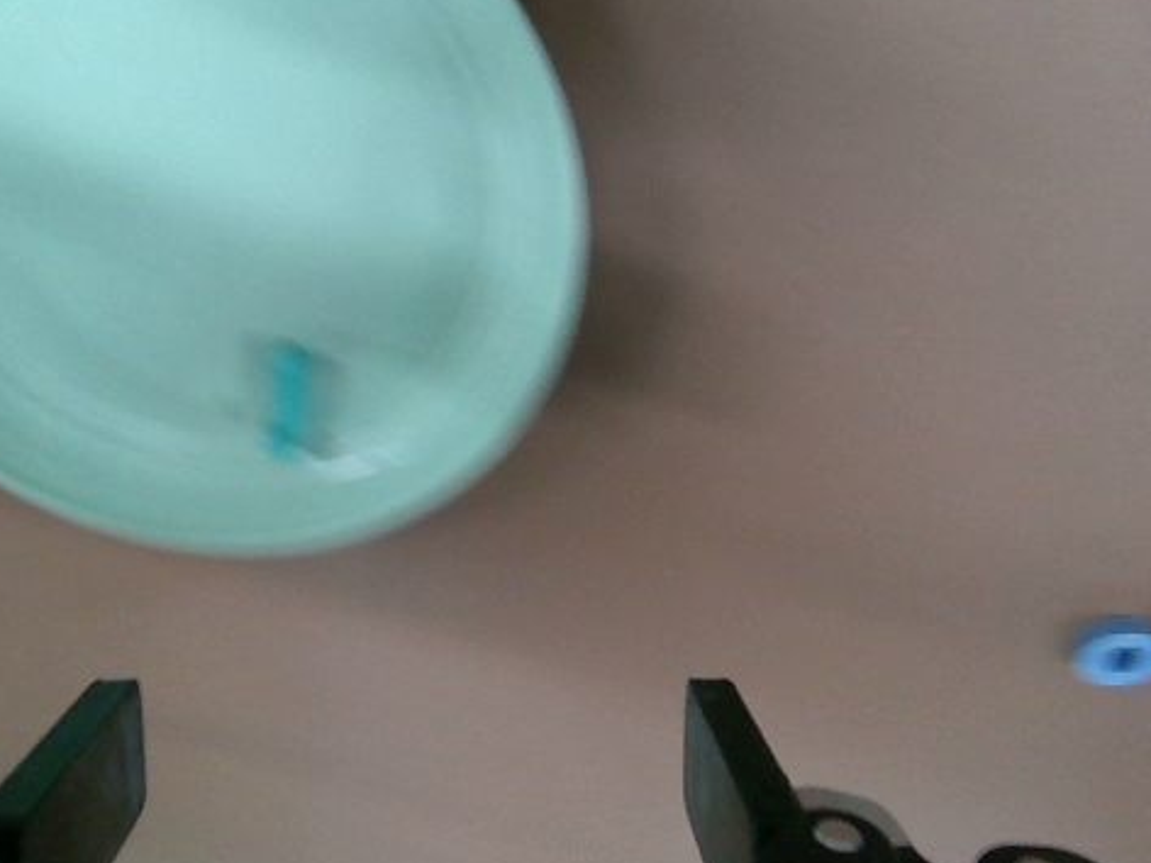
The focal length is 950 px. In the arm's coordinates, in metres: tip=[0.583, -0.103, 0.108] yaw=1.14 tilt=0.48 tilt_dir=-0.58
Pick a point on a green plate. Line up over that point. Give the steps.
Green plate: at (157, 127)
Spot straight below the gripper: (464, 365)
Offset right in the image ~ -0.077 m
Offset up in the image ~ 0.062 m
Image right, in the arm's axes = (cos(yaw), sin(yaw)) = (cos(1.14), sin(1.14)) = (0.418, 0.909)
Image up, in the arm's axes = (-sin(yaw), cos(yaw)) = (-0.909, 0.418)
Move = offset right * image right + offset up * image up = -0.077 * (0.418, 0.909) + 0.062 * (-0.909, 0.418) = (-0.089, -0.044) m
New position = tip + move = (0.583, -0.103) + (-0.089, -0.044) = (0.494, -0.147) m
Distance to move = sqrt((-0.089)**2 + (-0.044)**2) = 0.099 m
Lined up before moving (within 0.02 m)? 0.099 >= 0.02, so no
